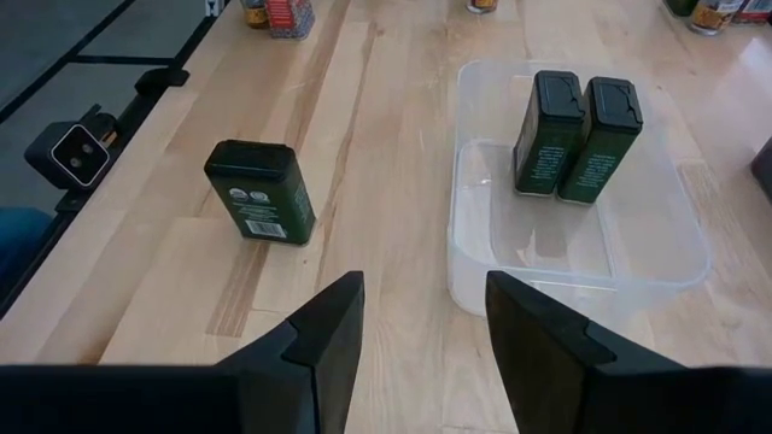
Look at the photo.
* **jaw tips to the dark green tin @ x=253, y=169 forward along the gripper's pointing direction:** 15.2 centimeters.
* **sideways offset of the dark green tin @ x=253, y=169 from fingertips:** Left by 9.8 centimeters.
